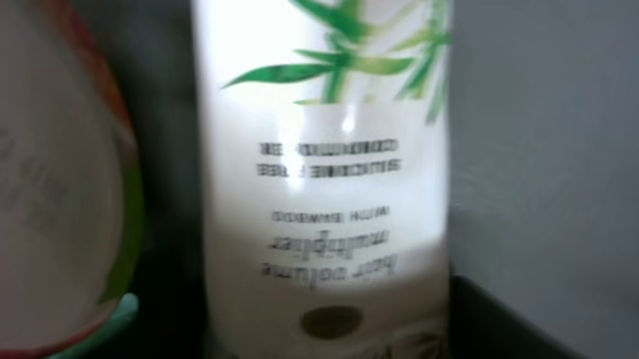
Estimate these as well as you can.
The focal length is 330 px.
to reach the white bottle near (324, 179) the gripper should move how much each direction in its frame
Answer in a sentence. Answer: The fingertips will meet the white bottle near (324, 179) after a gripper-frame move of 2 mm right, 43 mm up and 10 mm back.
